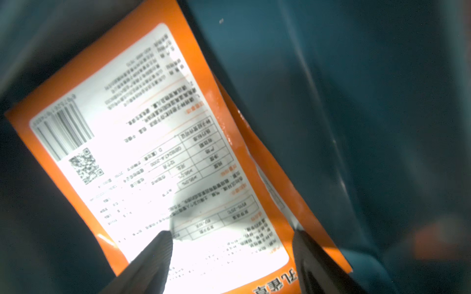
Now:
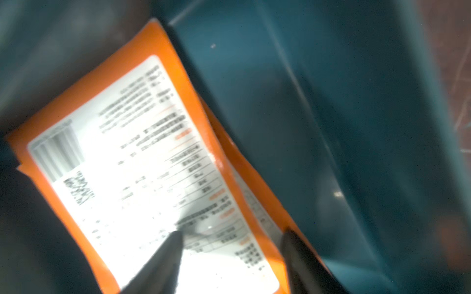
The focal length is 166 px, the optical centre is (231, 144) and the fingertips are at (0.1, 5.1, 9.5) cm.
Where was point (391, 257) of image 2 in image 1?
[383, 244]
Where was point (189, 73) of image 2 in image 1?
[200, 44]
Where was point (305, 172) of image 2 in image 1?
[311, 162]
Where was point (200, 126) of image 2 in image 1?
[211, 100]
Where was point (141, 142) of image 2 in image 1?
[150, 118]
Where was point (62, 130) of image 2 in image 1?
[65, 106]
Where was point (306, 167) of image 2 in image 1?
[312, 157]
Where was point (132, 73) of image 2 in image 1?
[139, 43]
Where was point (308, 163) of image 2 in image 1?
[314, 154]
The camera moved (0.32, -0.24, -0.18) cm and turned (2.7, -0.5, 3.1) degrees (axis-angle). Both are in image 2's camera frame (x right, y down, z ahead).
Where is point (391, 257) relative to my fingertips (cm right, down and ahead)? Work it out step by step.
In image 1: (383, 244)
Lens distortion: small, but non-square pixels can throw off triangulation
Estimated depth: about 9.2 cm
Right of the camera: about 8.9 cm
Down from the camera: about 5.9 cm
Offset = (right, down, depth) - fingertips = (8.9, 5.9, 9.2) - (0.1, 5.1, 9.5) = (8.8, 0.8, -0.3) cm
If I closed now, would that point be between the fingertips? no
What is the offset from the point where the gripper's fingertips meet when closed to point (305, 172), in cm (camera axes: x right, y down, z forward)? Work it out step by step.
In image 1: (311, 162)
Lens distortion: small
With the camera's turn undone = (311, 162) rotated by (-2.7, 0.5, -3.1) degrees = (314, 166)
Disparity in x = 314 - 305 = 9 px, too small to triangulate
Estimated depth: about 9.2 cm
Right of the camera: about 4.2 cm
Down from the camera: about 1.4 cm
Offset = (right, down, depth) - fingertips = (4.2, 1.4, 9.2) - (0.1, 5.1, 9.5) = (4.1, -3.7, -0.3) cm
If I closed now, would that point be between the fingertips? no
